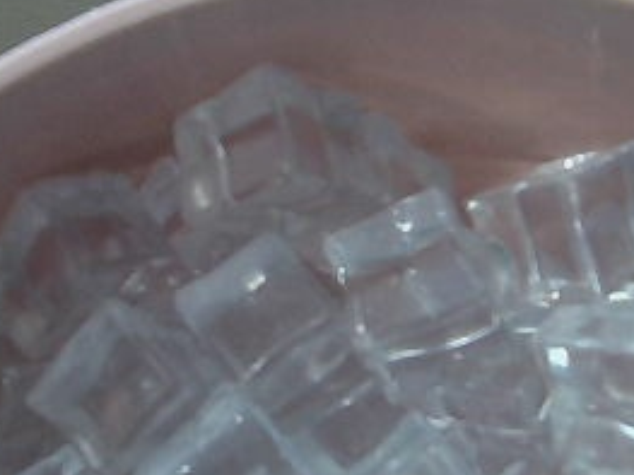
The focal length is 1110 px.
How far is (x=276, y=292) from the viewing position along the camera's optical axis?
0.177 meters

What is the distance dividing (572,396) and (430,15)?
66 mm

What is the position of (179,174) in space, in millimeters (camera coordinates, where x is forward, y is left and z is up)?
(176, 22, 10)

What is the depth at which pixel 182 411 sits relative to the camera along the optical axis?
0.577 ft

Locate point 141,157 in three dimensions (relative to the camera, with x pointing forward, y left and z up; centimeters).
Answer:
(17.6, 2.8, 1.3)

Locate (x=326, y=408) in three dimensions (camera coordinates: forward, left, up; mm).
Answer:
(177, -1, -27)

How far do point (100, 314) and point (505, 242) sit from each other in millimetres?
65

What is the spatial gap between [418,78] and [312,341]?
0.044 metres

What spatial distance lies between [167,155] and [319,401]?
46mm

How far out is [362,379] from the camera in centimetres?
17.8

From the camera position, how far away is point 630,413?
17.9cm

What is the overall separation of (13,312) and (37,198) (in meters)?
0.020

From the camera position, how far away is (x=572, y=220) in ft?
0.586

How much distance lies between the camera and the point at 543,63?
0.163 meters

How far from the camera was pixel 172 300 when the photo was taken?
17.7 cm

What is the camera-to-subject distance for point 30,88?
13.4 centimetres

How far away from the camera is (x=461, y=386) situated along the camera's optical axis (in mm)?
179

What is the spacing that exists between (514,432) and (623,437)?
0.65 inches
